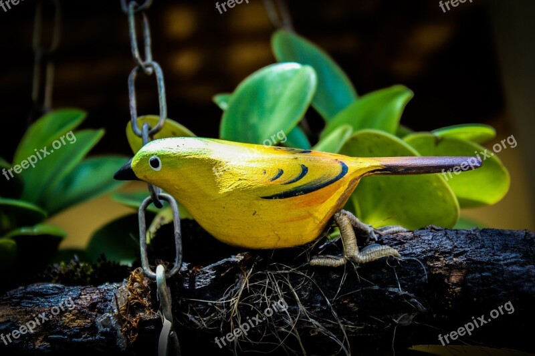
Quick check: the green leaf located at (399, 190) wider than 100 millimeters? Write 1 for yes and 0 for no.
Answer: 0
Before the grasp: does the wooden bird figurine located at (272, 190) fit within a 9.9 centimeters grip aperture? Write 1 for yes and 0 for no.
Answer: 1
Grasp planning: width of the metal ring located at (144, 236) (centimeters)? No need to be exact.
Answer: I'd put it at 2 centimeters.
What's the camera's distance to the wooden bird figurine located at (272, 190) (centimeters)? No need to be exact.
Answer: Around 28 centimeters.
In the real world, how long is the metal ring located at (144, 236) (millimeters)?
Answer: I make the metal ring located at (144, 236) about 35 millimeters.
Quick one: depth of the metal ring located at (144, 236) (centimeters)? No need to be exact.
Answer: The camera is 29 centimeters from the metal ring located at (144, 236).
